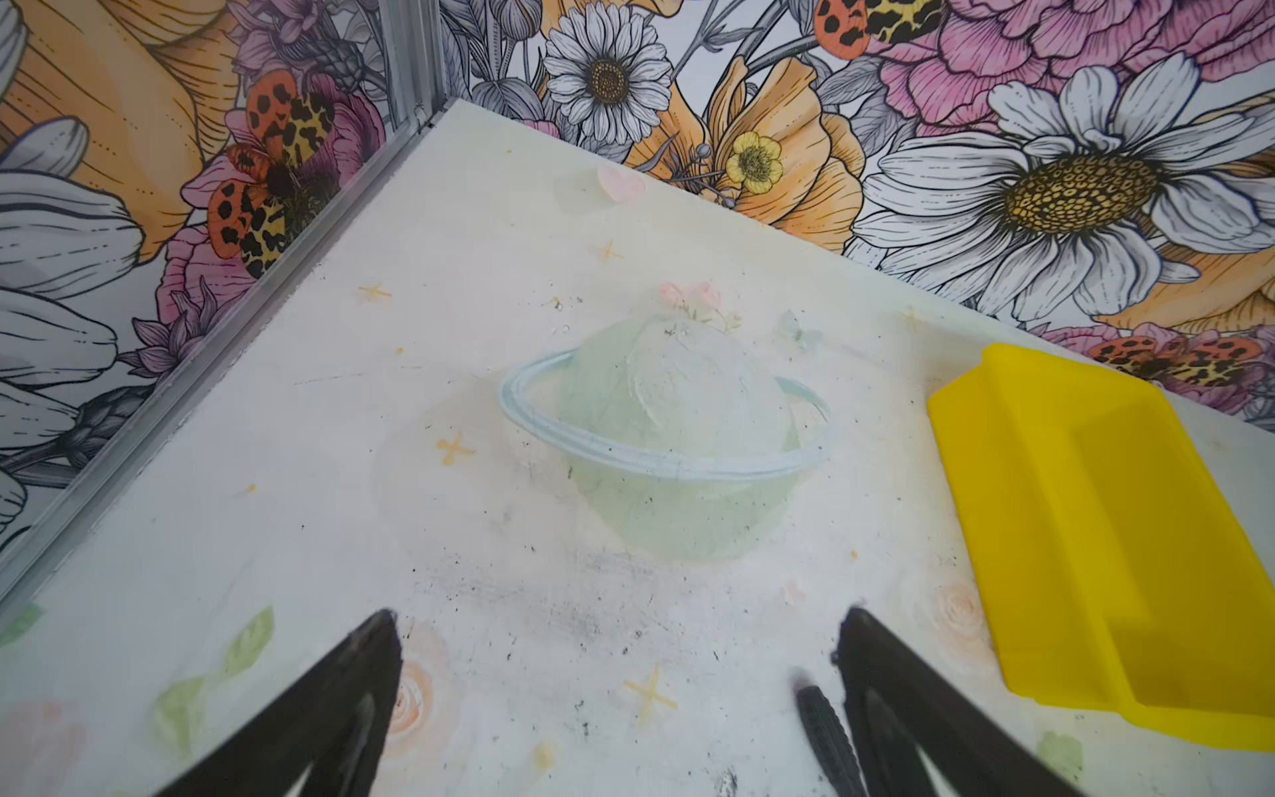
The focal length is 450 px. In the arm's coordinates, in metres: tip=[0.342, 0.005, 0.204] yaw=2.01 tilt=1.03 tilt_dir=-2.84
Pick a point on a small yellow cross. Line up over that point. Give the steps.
Small yellow cross: at (453, 449)
Spot straight below the gripper: (543, 669)
Error right in the image: about -0.070 m
Error up in the image: about 0.119 m
Image right, in the arm's axes = (cos(yaw), sin(yaw)) = (cos(2.01), sin(2.01)) = (-0.425, 0.905)
Image up, in the arm's axes = (-sin(yaw), cos(yaw)) = (-0.905, -0.425)
Move = error right * image right + error up * image up = -0.070 * (-0.425, 0.905) + 0.119 * (-0.905, -0.425) = (-0.078, -0.114) m
Target = tip + move = (0.342, 0.005) + (-0.078, -0.114) = (0.264, -0.109) m
Length of the move = sqrt((-0.078)^2 + (-0.114)^2) = 0.138 m
Lined up already (within 0.02 m)? 0.138 >= 0.02, so no
